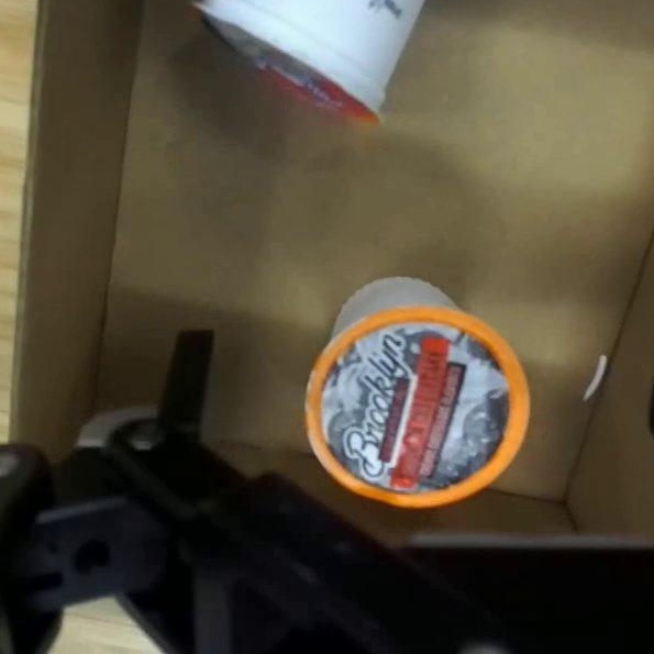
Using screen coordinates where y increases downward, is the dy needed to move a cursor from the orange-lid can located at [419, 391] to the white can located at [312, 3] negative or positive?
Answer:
Negative.
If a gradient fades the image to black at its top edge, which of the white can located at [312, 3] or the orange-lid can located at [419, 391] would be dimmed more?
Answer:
The white can.
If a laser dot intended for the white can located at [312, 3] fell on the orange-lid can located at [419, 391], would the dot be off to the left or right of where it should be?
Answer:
Right.
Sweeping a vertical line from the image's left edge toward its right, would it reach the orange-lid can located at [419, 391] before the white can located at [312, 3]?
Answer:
No.
